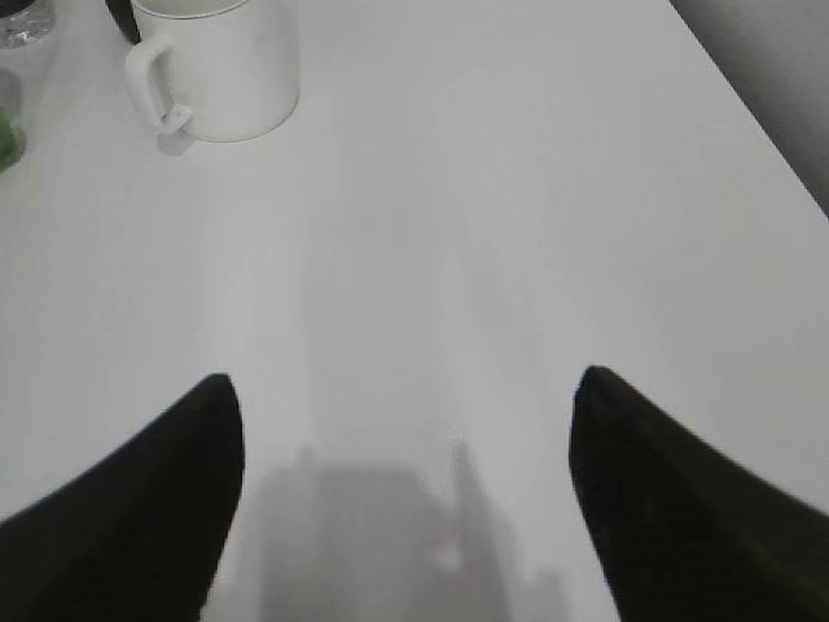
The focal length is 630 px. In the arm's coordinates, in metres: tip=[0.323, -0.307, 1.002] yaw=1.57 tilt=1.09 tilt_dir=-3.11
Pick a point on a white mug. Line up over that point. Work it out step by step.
White mug: pixel (223, 55)
Where the gripper would land: (431, 608)
Gap right in the image ≈ -0.105 m
Gap up in the image ≈ 0.272 m
Image right, in the arm's axes = (cos(yaw), sin(yaw)) = (cos(1.57), sin(1.57)) = (0.001, 1.000)
Image up, in the arm's axes = (-sin(yaw), cos(yaw)) = (-1.000, 0.001)
Move = gap right × image right + gap up × image up = -0.105 × (0.001, 1.000) + 0.272 × (-1.000, 0.001) = (-0.272, -0.105) m
New position = tip + move = (0.323, -0.307) + (-0.272, -0.105) = (0.051, -0.412) m
Length of the move = √((-0.272)² + (-0.105)²) = 0.292 m
Lined up already (within 0.02 m)? 0.292 ≥ 0.02, so no
